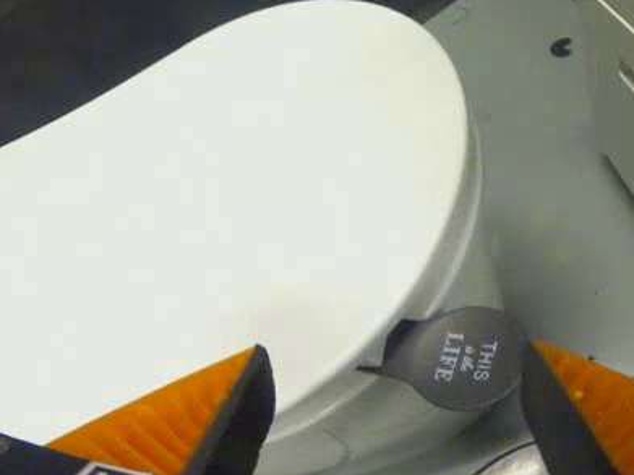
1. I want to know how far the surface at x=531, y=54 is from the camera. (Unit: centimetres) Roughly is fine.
about 72 cm
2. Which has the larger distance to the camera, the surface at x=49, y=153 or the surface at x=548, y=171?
the surface at x=548, y=171
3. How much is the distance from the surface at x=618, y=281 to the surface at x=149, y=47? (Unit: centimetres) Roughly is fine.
about 93 cm
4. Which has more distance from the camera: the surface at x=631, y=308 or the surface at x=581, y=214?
the surface at x=581, y=214
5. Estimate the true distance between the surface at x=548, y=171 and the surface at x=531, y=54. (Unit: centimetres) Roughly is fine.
about 26 cm
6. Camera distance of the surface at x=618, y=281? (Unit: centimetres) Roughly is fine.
about 51 cm
